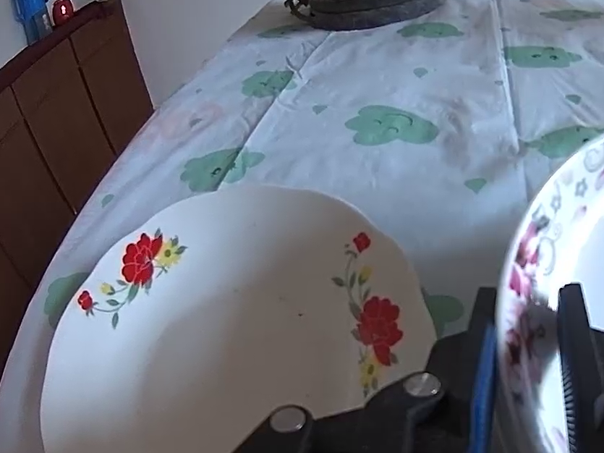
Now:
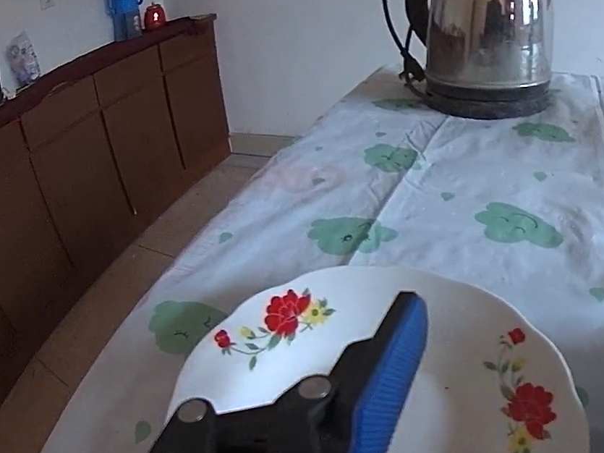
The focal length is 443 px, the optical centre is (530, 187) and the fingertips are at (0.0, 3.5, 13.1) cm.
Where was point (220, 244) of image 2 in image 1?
[103, 208]
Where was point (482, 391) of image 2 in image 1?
[332, 314]
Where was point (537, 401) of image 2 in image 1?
[384, 317]
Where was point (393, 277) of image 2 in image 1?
[240, 198]
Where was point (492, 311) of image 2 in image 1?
[338, 218]
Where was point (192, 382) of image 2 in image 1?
[63, 352]
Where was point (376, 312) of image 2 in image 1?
[224, 241]
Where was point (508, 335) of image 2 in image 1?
[353, 242]
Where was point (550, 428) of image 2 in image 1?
[396, 350]
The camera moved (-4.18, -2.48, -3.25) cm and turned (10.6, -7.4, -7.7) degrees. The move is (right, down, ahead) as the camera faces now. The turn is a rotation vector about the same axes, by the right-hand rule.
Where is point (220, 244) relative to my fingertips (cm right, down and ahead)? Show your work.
In image 1: (103, 208)
Lens distortion: too large to triangulate
Depth by eye: about 25.6 cm
Right of the camera: about -21.9 cm
Down from the camera: about 4.1 cm
From the fingertips = (right, down, depth) - fingertips = (-21.9, 4.1, 25.6) - (0.0, 3.5, 13.1) = (-21.9, 0.6, 12.5) cm
Is that point where the fingertips would close? no
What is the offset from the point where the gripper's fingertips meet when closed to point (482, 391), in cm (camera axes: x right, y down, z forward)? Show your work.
In image 1: (332, 314)
Lens distortion: too large to triangulate
Depth by eye: about 18.3 cm
Right of the camera: about -2.1 cm
Down from the camera: about 9.2 cm
From the fingertips = (right, down, depth) - fingertips = (-2.1, 9.2, 18.3) - (0.0, 3.5, 13.1) = (-2.1, 5.7, 5.2) cm
Is that point where the fingertips would close? no
